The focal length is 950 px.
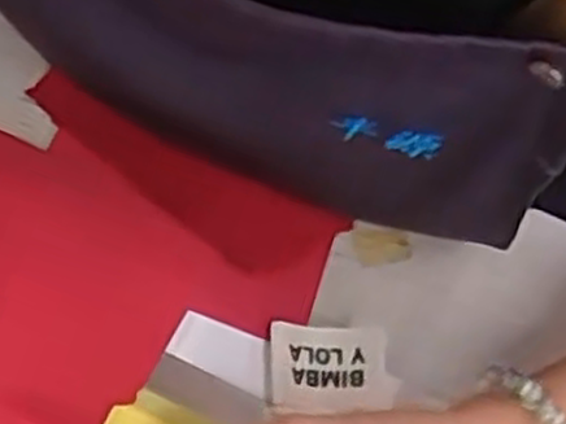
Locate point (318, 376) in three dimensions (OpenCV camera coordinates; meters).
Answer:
(0.014, 0.069, 0.398)

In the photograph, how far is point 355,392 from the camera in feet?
1.298

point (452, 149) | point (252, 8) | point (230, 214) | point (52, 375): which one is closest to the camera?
point (252, 8)

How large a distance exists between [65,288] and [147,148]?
8.6cm

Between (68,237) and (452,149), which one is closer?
(452,149)

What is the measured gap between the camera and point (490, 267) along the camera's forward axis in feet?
1.475

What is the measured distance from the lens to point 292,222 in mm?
443

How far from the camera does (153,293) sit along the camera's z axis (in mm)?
407

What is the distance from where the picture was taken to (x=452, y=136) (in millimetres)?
335

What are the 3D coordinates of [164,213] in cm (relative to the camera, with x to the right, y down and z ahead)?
(-5.5, 0.1, 43.2)

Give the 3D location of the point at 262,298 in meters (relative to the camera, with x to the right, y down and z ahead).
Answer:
(-0.009, 0.038, 0.412)

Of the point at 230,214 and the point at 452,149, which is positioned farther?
the point at 230,214

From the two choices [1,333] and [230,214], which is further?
[230,214]

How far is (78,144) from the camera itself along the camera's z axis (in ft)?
1.471

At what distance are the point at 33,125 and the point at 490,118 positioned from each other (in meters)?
0.229

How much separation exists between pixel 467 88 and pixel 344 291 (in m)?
0.151

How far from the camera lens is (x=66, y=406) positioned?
1.236ft

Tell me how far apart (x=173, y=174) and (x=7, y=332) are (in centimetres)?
11.2

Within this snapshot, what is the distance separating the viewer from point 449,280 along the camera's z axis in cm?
44.8

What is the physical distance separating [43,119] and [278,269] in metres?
0.137

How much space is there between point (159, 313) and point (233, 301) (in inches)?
1.27

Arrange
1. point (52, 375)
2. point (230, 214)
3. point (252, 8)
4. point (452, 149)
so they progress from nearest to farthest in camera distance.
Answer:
point (252, 8) → point (452, 149) → point (52, 375) → point (230, 214)

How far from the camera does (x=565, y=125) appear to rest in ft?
0.997
